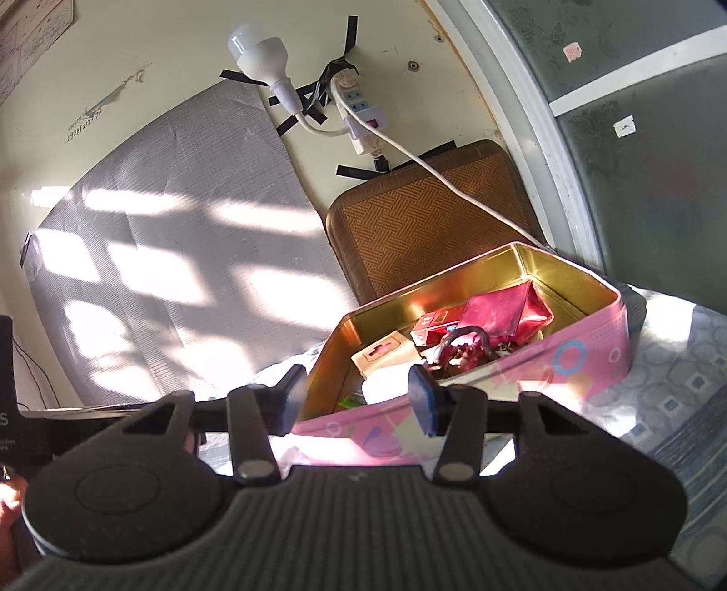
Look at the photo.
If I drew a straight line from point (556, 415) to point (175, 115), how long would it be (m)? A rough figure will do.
0.72 m

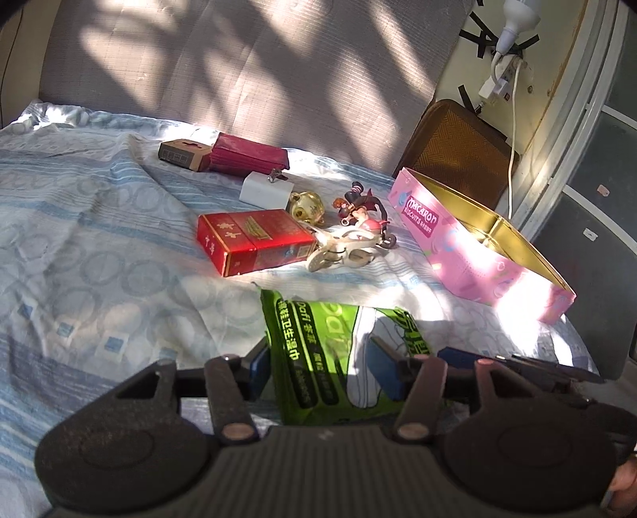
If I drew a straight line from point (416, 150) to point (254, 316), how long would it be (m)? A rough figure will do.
0.53 m

